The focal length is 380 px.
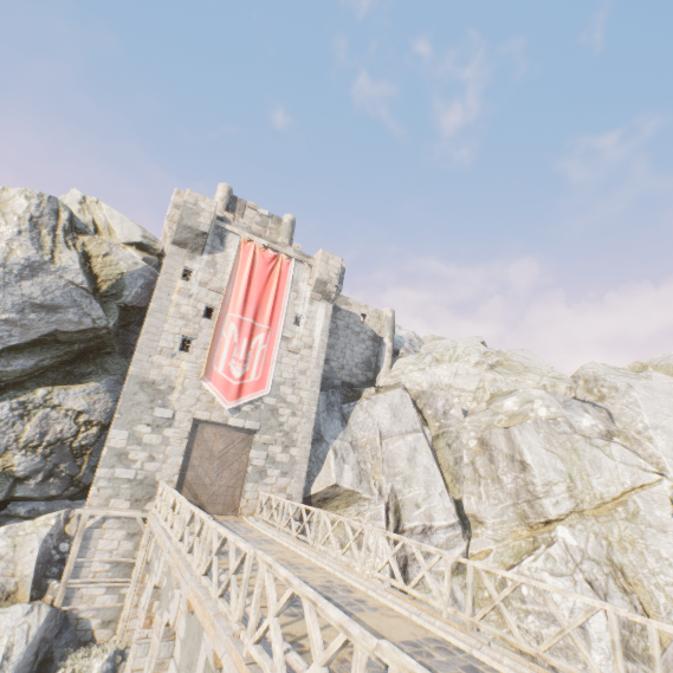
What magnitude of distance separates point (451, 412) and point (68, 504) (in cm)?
2058

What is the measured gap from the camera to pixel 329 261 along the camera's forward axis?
22.5 m

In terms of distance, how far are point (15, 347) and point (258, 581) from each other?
15.5 meters

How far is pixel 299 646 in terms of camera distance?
5.51 m

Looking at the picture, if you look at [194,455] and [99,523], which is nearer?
[99,523]

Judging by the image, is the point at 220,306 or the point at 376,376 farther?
the point at 376,376

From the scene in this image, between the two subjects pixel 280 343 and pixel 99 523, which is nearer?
pixel 99 523

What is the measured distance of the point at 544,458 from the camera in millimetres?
19228

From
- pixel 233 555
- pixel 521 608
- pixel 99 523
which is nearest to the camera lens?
pixel 233 555

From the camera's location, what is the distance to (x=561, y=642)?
46.6 ft

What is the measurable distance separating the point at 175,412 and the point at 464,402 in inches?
692

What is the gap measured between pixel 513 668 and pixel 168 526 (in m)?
9.98

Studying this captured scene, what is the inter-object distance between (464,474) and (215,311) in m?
16.4

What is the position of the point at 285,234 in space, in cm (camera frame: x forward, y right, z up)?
(2763, -359, 724)

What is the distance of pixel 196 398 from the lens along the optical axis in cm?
1758

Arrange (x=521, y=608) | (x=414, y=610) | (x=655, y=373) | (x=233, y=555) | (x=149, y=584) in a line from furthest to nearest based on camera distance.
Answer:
(x=655, y=373)
(x=521, y=608)
(x=149, y=584)
(x=414, y=610)
(x=233, y=555)

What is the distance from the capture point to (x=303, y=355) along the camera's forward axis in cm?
2079

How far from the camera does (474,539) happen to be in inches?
739

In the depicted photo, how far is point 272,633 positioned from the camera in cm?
445

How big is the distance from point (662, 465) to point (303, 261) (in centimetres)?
2078

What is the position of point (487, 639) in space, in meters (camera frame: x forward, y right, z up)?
(6.40, 2.69, -5.37)

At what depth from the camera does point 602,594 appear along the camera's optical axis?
14711mm

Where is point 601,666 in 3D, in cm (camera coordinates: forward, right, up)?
(1324, 989, -1232)
